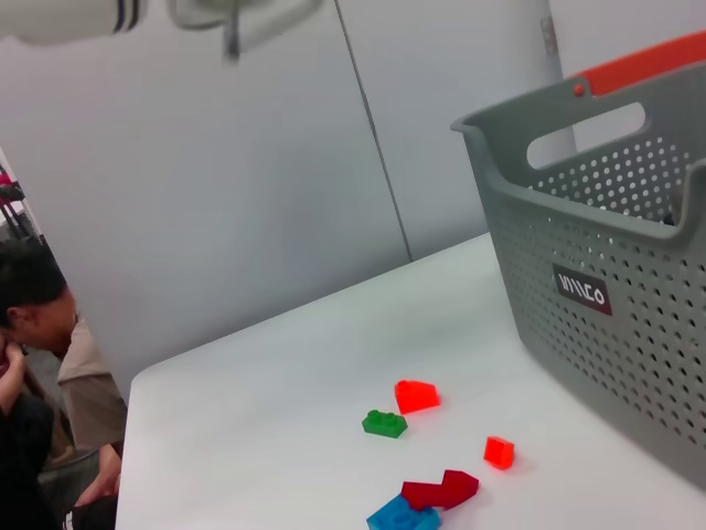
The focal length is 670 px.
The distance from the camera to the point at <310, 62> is 0.782 metres.
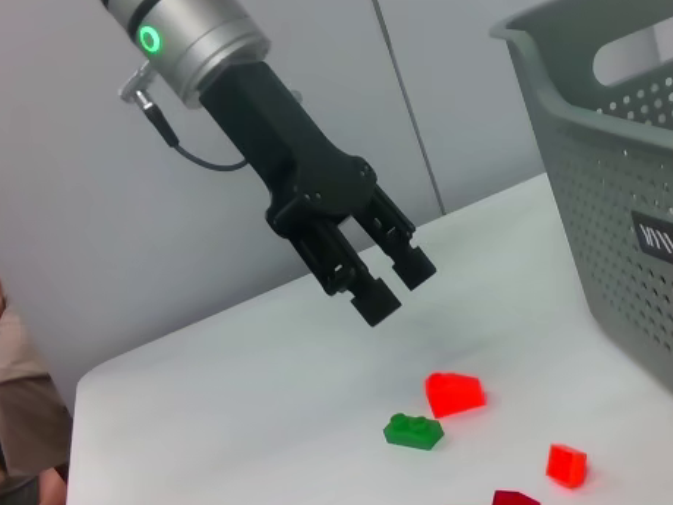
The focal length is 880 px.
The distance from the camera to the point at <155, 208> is 0.802 metres.
